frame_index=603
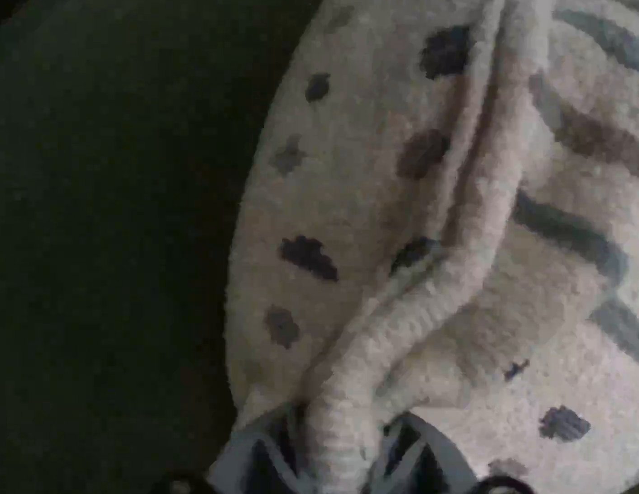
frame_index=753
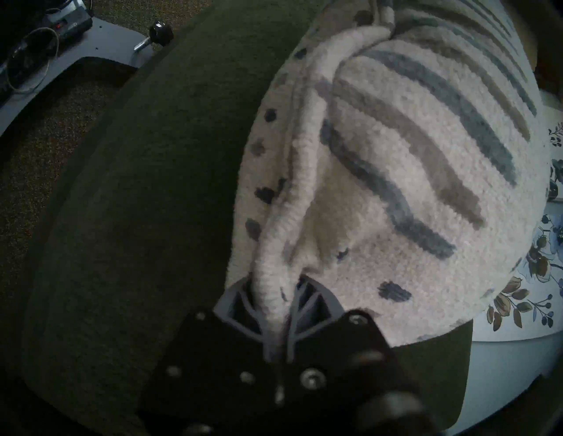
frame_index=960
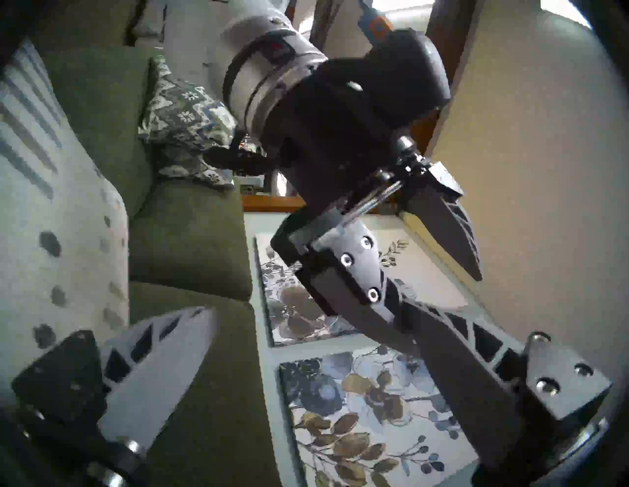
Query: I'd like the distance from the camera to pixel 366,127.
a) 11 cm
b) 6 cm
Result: a) 11 cm
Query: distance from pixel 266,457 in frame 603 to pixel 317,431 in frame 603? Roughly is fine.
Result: 1 cm
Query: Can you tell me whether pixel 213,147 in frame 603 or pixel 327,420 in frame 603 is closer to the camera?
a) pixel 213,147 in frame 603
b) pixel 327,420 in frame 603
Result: b) pixel 327,420 in frame 603
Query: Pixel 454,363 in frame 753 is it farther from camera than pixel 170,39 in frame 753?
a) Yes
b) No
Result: a) Yes
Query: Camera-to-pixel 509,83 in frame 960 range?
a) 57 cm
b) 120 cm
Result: b) 120 cm
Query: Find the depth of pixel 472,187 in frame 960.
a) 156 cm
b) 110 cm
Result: a) 156 cm
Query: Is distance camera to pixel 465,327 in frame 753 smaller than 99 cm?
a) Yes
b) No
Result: a) Yes
